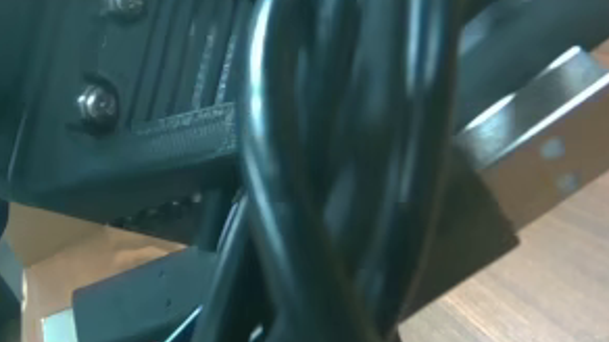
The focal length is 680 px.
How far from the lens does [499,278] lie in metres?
0.611

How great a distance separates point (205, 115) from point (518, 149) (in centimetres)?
5.0

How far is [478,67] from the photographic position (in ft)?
0.378

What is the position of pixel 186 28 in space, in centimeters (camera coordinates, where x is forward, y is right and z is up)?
(12.4, -2.2, 2.7)

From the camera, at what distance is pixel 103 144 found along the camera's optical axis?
0.119 metres

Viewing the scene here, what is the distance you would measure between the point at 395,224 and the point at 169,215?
0.070 metres

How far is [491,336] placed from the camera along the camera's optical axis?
55.8 cm

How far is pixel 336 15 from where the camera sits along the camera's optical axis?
3.22 inches

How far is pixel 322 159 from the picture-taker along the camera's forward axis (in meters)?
0.081

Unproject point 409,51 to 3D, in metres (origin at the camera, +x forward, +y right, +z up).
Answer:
(0.079, 0.011, 0.013)

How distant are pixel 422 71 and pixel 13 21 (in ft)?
0.279

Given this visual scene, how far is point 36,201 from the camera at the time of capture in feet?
0.405

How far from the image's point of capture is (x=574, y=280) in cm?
58.0

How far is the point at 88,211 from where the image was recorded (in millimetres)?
129

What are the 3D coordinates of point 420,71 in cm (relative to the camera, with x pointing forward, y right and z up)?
(7.9, 1.3, 1.1)
